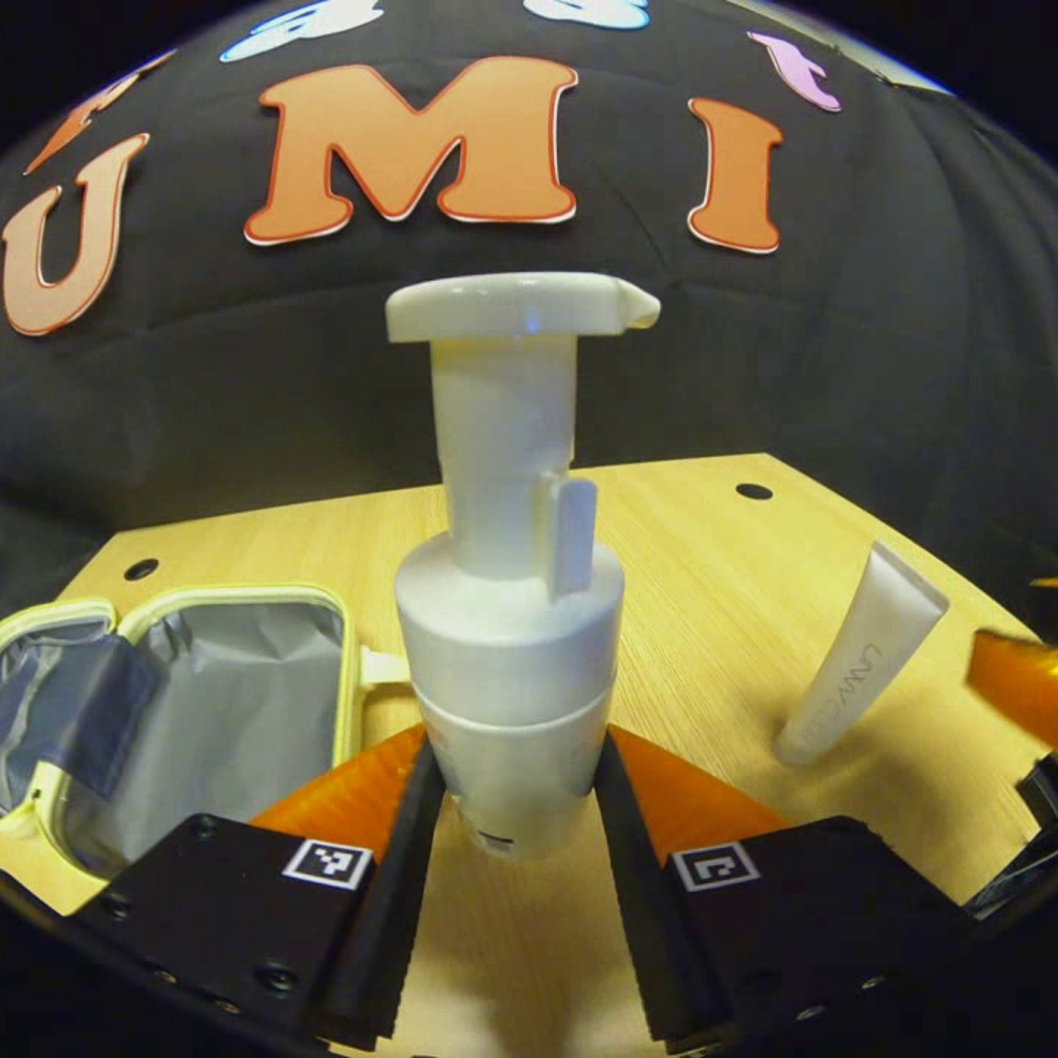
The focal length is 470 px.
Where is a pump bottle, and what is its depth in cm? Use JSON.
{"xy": [509, 619], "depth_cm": 7.8}
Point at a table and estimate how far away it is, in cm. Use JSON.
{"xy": [700, 587], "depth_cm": 45.0}
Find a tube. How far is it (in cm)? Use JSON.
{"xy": [858, 654], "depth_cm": 19.2}
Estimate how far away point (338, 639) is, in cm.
35.7
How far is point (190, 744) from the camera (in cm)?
26.5
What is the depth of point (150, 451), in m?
0.509
